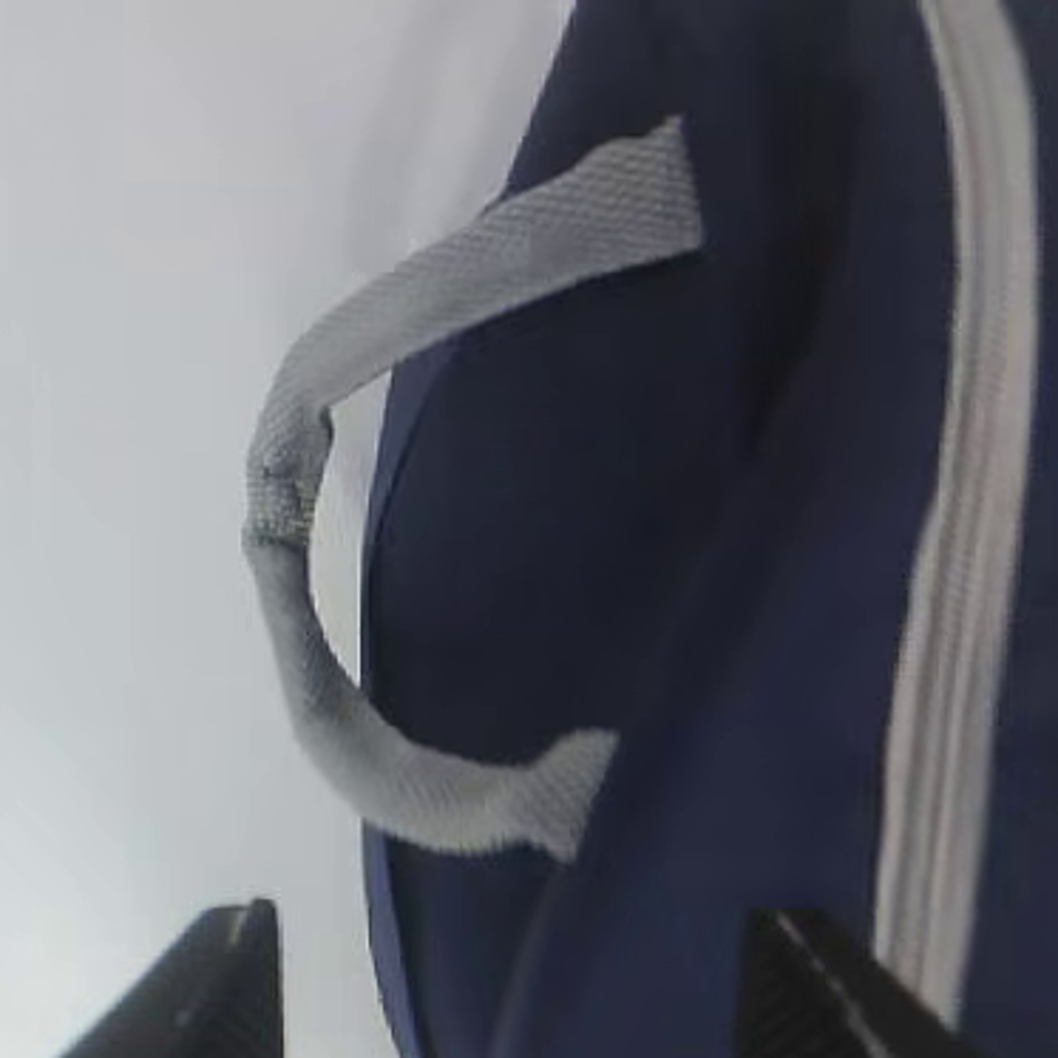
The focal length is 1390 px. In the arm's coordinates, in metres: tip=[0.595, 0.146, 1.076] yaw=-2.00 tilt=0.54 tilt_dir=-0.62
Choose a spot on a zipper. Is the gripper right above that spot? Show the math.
Zipper: at (968, 43)
Where the gripper would land: (407, 922)
Offset right in the picture ~ 0.077 m
Offset up in the picture ~ 0.137 m
Picture right, in the arm's axes = (cos(yaw), sin(yaw)) = (cos(-2.00), sin(-2.00)) = (-0.416, -0.909)
Picture up, in the arm's axes = (-sin(yaw), cos(yaw)) = (0.909, -0.416)
Move = offset right * picture right + offset up * picture up = 0.077 * (-0.416, -0.909) + 0.137 * (0.909, -0.416) = (0.093, -0.127) m
Target = tip + move = (0.595, 0.146) + (0.093, -0.127) = (0.688, 0.019) m
Length of the move = sqrt(0.093**2 + (-0.127)**2) = 0.157 m
Lined up (within 0.02 m)? 0.157 >= 0.02, so no
